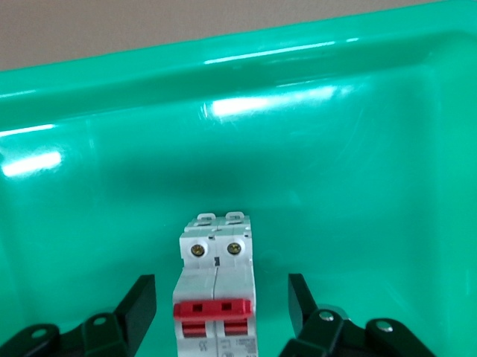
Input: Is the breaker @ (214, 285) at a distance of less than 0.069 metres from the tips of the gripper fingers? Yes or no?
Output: Yes
